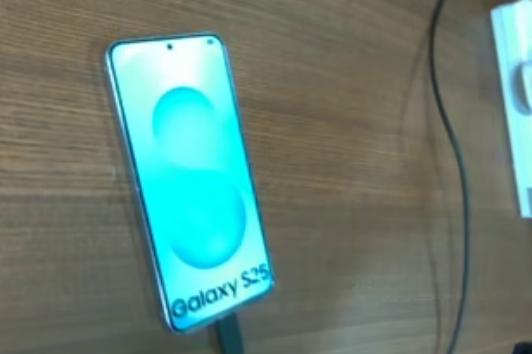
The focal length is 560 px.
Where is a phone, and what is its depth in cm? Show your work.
Position in the image: (170, 71)
Opposite edges: (162, 37), (220, 317)
Size in the image = √((220 − 162)² + (317 − 37)²) = 286 px
Actual size ≈ 14.6 cm
Depth = focal length × actual size ÷ size in the image = 560 × 14.6 ÷ 286 = 28.6 cm
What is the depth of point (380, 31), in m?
0.408
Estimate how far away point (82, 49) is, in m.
0.260
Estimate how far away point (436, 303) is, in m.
0.430
